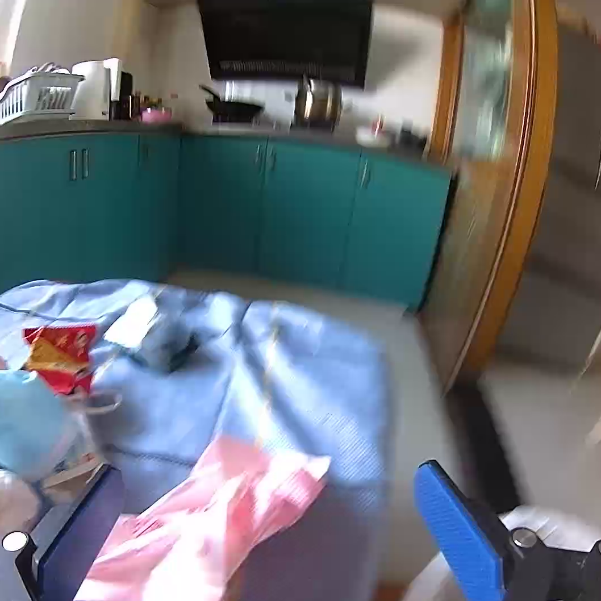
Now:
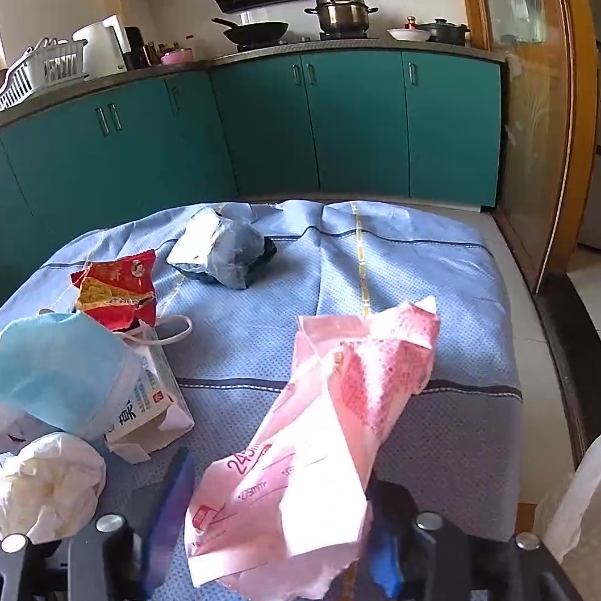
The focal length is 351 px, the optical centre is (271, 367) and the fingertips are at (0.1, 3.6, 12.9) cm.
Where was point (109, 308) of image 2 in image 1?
[56, 372]
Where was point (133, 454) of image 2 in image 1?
[63, 499]
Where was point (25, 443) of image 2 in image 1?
out of view
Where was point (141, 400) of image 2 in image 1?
[74, 457]
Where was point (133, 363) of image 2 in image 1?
[71, 426]
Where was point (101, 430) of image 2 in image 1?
[41, 476]
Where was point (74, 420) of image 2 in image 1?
[19, 463]
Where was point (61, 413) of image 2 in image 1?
[9, 455]
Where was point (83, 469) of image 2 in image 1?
[23, 505]
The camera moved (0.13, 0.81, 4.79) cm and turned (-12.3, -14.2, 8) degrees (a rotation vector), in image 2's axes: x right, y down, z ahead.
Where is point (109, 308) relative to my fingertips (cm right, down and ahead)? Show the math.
Match in image 1: (56, 372)
Lens distortion: too large to triangulate
Estimated depth ~ 21.0 cm
Right of the camera ~ -10.6 cm
Down from the camera ~ -3.9 cm
Offset = (right, down, depth) - fingertips = (-10.6, -3.9, 21.0) - (0.1, 3.6, 12.9) = (-10.7, -7.5, 8.1) cm
Would closing now pinch that exact spot? no
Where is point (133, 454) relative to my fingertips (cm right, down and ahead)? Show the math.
Match in image 1: (63, 499)
Lens distortion: too large to triangulate
Estimated depth ~ 16.6 cm
Right of the camera ~ -7.1 cm
Down from the camera ~ 4.4 cm
Offset = (right, down, depth) - fingertips = (-7.1, 4.4, 16.6) - (0.1, 3.6, 12.9) = (-7.2, 0.8, 3.7) cm
Would closing now pinch that exact spot? no
